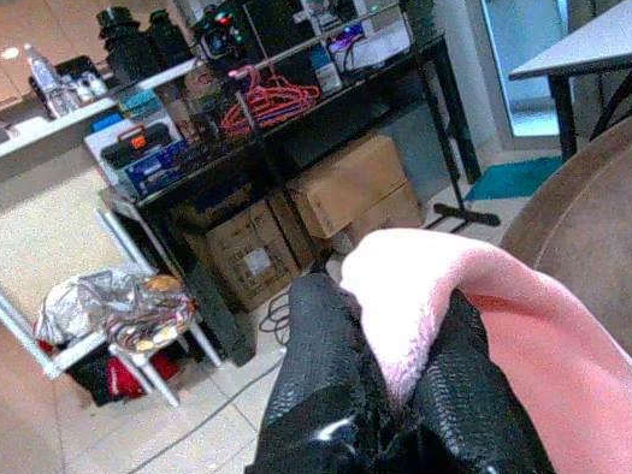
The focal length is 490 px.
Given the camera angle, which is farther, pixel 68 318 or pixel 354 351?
pixel 68 318

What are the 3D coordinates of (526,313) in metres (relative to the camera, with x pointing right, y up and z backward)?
(0.050, -0.018, -0.113)

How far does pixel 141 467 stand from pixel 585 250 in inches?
54.32

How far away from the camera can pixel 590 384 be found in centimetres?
11.7

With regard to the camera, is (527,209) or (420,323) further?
(527,209)

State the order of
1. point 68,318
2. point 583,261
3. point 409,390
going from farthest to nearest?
point 68,318
point 583,261
point 409,390

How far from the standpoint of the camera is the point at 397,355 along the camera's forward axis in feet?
0.210

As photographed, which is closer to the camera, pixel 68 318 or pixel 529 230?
pixel 529 230

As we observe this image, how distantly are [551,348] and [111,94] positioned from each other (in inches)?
76.44

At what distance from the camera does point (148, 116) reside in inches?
73.00

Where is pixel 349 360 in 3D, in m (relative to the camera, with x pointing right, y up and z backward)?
(0.004, -0.016, -0.062)

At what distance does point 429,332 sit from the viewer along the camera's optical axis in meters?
0.067

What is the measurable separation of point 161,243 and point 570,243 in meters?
1.195

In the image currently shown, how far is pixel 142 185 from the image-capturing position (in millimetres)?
1645

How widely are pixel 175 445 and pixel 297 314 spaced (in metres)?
1.568

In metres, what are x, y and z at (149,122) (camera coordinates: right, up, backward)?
(-0.615, 0.426, -1.856)

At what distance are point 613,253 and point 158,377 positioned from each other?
1391 millimetres

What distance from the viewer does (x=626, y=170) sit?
1.884 feet

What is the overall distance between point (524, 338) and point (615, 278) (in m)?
0.550

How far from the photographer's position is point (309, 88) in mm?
1448

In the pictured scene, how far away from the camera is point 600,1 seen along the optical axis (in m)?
1.465

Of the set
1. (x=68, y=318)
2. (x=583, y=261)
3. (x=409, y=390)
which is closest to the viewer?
(x=409, y=390)

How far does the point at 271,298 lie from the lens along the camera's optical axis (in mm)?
1961
